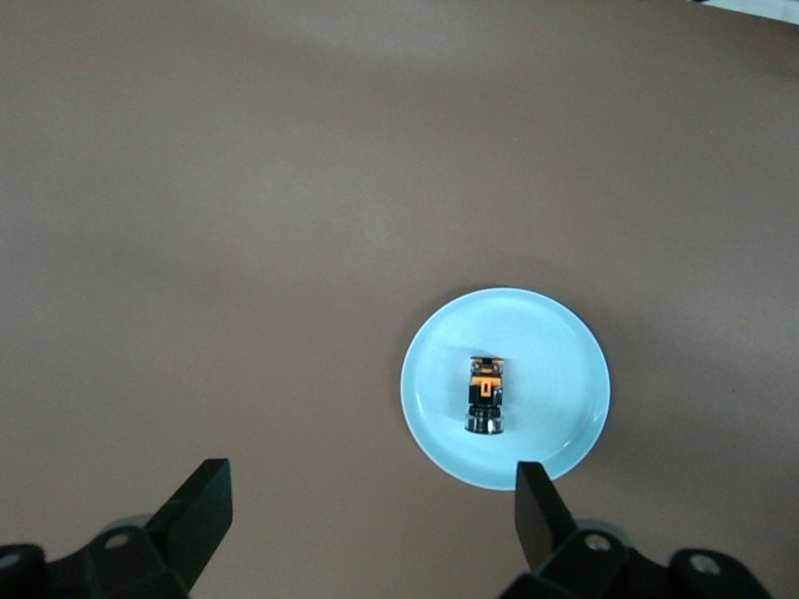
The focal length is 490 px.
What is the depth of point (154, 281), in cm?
49.9
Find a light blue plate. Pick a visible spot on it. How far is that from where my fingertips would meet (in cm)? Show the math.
Where the fingertips would meet: at (373, 487), depth ~ 16.4 cm
Light blue plate: at (556, 381), depth ~ 43.9 cm
Forward = object depth - fingertip depth = 43.9 - 16.4 = 27.5 cm
Right of the fingertips ~ 14.9 cm
Down from the fingertips ~ 0.7 cm
Total distance = sqrt(forward**2 + right**2 + down**2) = sqrt(27.5**2 + 14.9**2 + 0.7**2) = 31.3 cm
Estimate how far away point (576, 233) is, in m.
0.433
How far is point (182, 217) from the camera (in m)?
0.490
